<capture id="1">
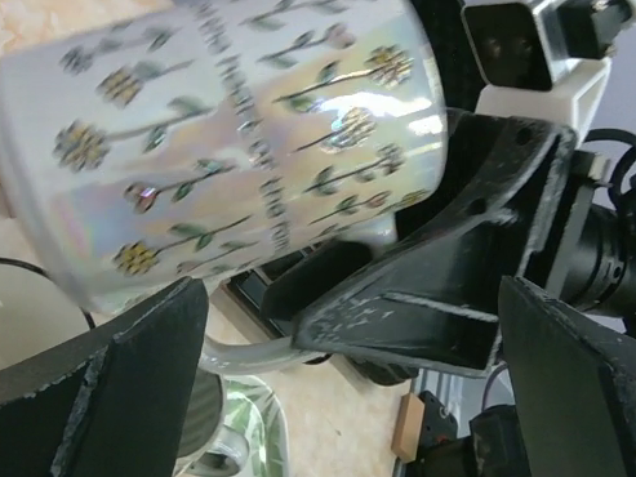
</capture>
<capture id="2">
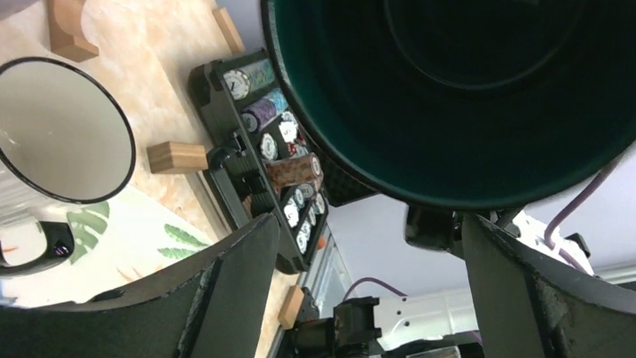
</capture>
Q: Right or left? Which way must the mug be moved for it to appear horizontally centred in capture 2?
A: Right
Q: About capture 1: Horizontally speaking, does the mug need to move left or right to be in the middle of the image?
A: Right
